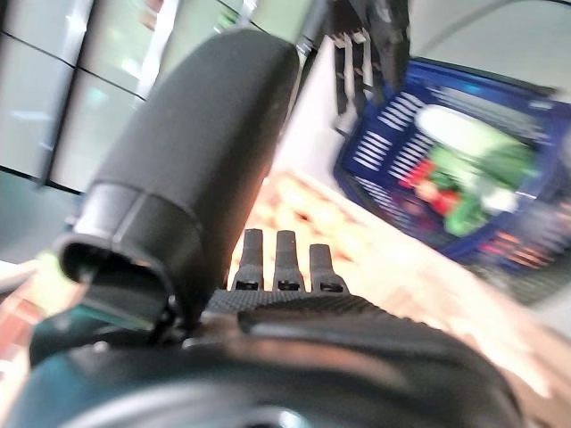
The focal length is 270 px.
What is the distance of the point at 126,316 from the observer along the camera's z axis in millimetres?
52

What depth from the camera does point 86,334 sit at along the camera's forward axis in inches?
2.00

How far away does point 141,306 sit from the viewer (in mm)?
53

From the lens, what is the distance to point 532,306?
0.54m

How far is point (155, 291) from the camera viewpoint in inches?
2.16
